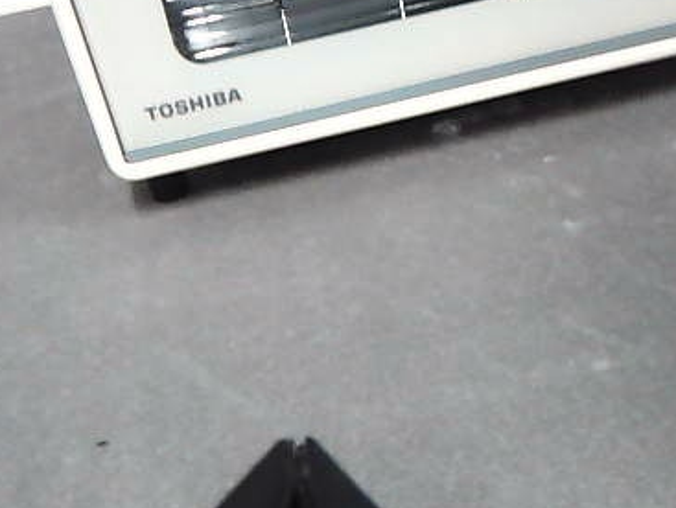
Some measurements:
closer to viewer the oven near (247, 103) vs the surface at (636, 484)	surface at (636, 484)
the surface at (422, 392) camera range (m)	0.277
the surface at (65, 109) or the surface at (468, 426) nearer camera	surface at (468, 426)
